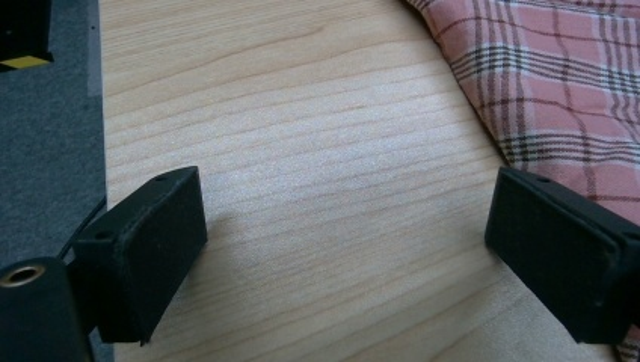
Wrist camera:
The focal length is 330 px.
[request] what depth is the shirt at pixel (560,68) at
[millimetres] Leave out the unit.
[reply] 108
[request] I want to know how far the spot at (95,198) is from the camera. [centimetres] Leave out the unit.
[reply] 82.9
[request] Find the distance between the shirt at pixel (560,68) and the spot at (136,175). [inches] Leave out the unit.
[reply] 5.7
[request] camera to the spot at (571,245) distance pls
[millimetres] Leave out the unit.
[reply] 65
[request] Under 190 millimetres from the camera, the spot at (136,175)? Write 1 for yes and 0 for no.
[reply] 1
